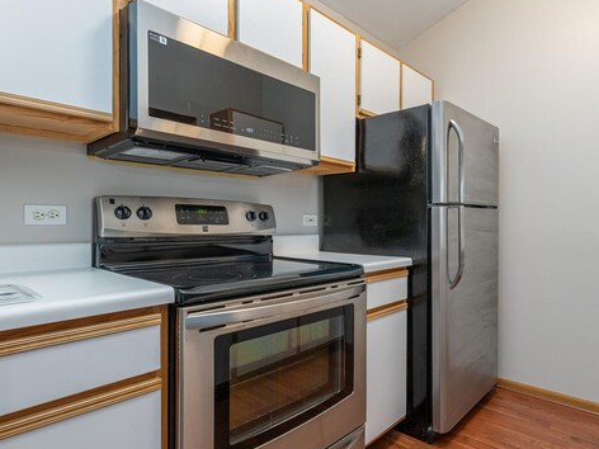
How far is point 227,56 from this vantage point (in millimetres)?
1480

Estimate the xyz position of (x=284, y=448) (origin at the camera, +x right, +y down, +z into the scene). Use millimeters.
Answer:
(-45, 742, 1297)

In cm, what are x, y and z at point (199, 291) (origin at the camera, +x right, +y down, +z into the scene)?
(-27, 18, 111)

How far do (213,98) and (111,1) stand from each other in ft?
1.29

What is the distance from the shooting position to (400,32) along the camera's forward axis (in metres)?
2.93

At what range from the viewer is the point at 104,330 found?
99 centimetres

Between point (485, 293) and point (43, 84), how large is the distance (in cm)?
219

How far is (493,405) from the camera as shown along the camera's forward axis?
2230 mm

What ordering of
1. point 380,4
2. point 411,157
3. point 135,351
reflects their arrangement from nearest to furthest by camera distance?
1. point 135,351
2. point 411,157
3. point 380,4

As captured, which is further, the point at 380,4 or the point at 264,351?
the point at 380,4

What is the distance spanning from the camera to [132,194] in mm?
1691

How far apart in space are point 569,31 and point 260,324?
244 cm

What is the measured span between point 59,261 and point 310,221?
1.29 meters

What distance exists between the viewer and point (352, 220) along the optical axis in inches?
87.8

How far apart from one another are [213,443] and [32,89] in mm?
1107

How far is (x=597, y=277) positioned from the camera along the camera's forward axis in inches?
81.9

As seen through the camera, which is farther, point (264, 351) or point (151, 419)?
point (264, 351)

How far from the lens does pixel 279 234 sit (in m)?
2.20

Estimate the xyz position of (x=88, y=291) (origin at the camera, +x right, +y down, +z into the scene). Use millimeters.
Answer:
(-534, 172, 1068)

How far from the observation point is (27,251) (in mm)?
1411

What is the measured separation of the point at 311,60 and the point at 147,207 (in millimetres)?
998

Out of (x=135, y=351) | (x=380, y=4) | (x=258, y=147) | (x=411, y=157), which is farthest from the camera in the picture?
(x=380, y=4)

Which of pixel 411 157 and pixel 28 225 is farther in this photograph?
pixel 411 157
